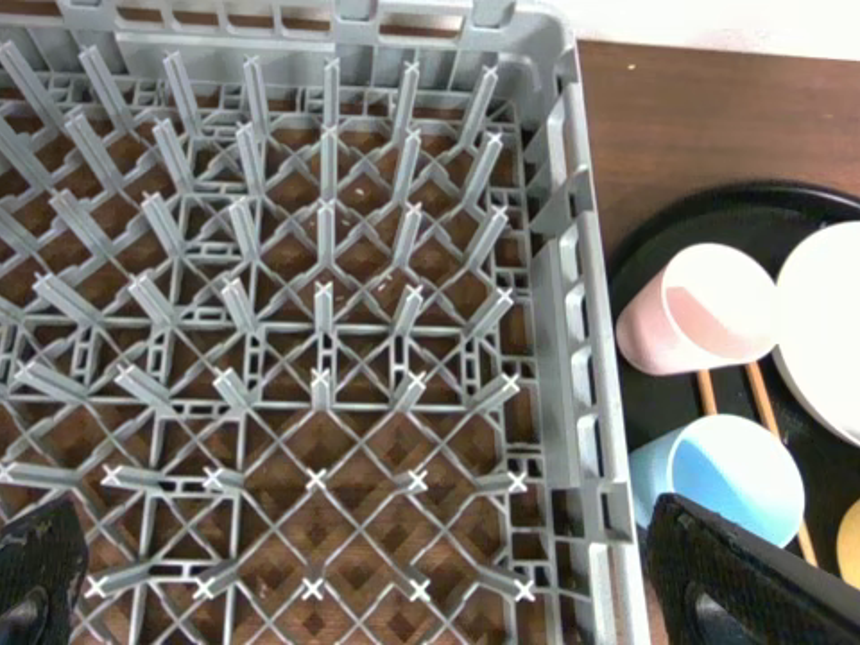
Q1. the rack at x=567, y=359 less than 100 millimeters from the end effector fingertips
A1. no

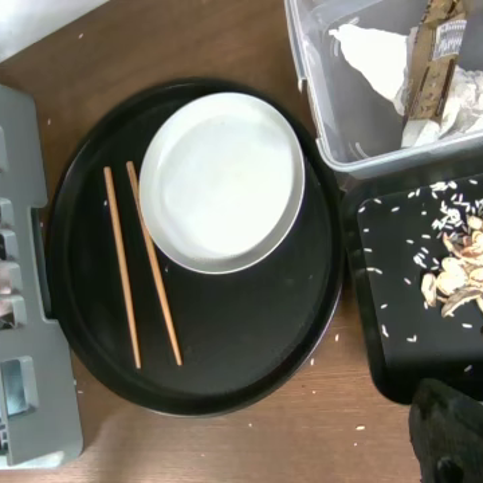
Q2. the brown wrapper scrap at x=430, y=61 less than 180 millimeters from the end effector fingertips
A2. no

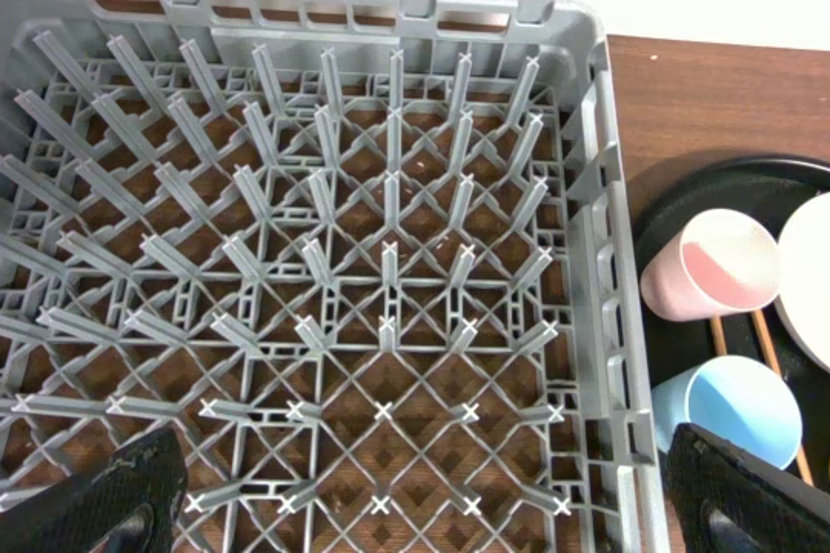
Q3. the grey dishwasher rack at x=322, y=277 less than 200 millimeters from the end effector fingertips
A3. no

